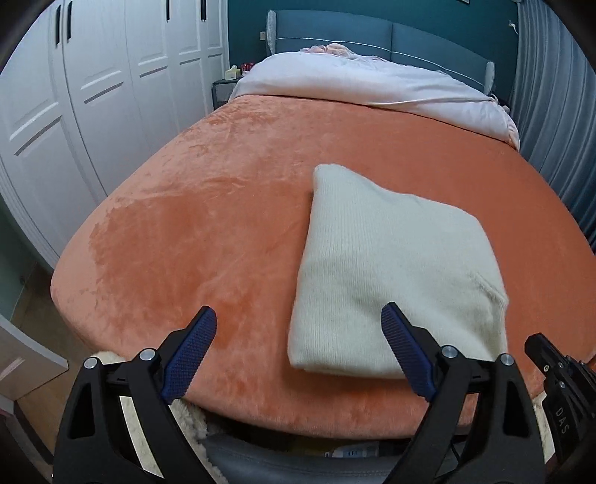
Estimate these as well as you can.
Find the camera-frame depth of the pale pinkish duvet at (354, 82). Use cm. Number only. 81.3
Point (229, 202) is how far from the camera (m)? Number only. 0.361
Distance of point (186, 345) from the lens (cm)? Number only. 7.7
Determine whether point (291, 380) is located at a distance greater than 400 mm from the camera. No
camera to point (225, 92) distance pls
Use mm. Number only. 1554
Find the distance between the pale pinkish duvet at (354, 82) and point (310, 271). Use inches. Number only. 39.0
